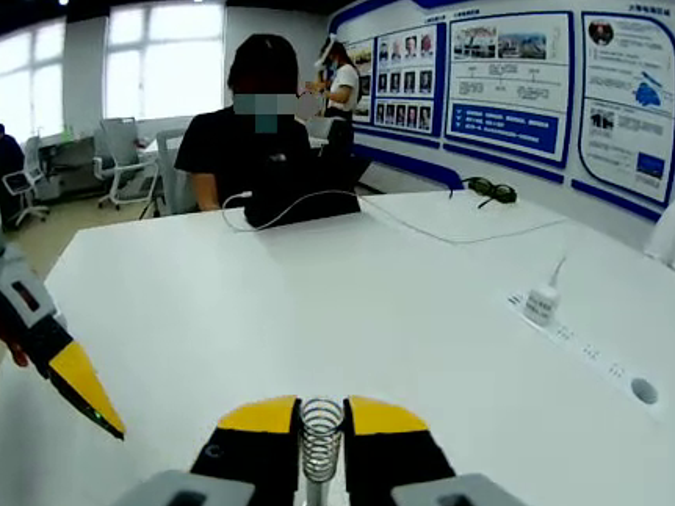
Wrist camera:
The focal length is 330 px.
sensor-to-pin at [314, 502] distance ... 13.6 centimeters
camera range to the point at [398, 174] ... 335.4 centimeters
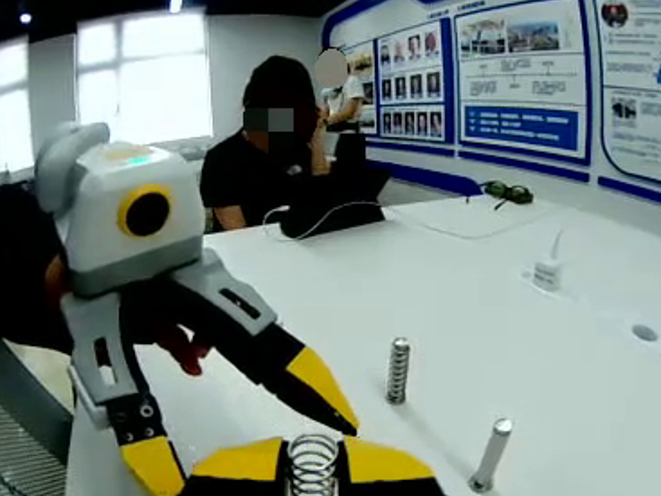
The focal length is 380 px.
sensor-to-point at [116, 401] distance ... 13.0 centimeters
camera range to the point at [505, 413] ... 26.4 centimeters
